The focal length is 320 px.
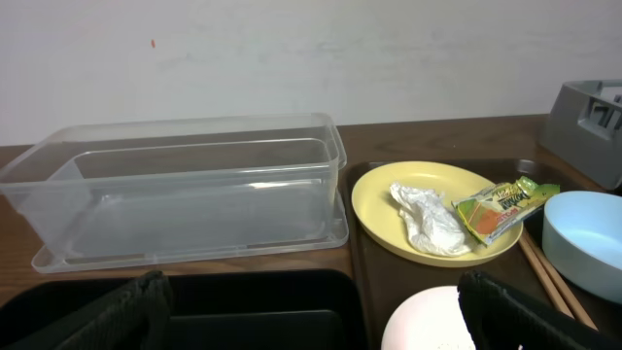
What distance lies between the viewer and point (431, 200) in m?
0.349

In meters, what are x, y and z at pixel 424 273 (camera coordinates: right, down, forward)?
(0.106, 0.094, 0.302)

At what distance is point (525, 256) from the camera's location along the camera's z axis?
0.318 m

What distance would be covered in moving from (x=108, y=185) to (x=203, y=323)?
14.7 centimetres

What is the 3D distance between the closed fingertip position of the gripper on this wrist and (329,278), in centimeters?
17.6

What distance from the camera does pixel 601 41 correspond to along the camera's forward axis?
0.589 m

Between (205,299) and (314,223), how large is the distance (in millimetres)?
128

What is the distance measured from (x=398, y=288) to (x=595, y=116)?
1.307 feet

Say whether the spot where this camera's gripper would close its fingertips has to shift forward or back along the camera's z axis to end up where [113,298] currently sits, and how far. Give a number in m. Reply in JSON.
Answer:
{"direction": "back", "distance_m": 0.019}

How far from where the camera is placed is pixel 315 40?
0.537m

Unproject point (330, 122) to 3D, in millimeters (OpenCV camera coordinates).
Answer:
(20, -61, 366)

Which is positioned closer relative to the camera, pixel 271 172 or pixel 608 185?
pixel 271 172

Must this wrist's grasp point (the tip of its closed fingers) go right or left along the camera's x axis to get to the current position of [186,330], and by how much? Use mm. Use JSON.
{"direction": "left", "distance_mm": 105}

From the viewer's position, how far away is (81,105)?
0.562 meters

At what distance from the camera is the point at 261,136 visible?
15.68 inches

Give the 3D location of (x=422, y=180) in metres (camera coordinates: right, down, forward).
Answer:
(0.149, 0.006, 0.432)

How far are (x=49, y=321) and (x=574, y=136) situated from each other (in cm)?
67.7

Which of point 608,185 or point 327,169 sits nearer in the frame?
point 327,169

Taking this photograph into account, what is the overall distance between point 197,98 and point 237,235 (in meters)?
0.343

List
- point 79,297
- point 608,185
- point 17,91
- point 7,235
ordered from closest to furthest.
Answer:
point 79,297 < point 7,235 < point 608,185 < point 17,91

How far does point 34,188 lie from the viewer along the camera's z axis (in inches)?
10.84

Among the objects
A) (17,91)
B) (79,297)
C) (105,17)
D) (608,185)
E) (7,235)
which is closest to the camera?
(79,297)

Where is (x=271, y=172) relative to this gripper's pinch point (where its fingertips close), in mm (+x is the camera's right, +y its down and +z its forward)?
(-37, -37, 191)

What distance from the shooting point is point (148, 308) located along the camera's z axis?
87 mm

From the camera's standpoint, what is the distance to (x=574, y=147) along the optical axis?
464 millimetres

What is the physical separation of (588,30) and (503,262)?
543mm
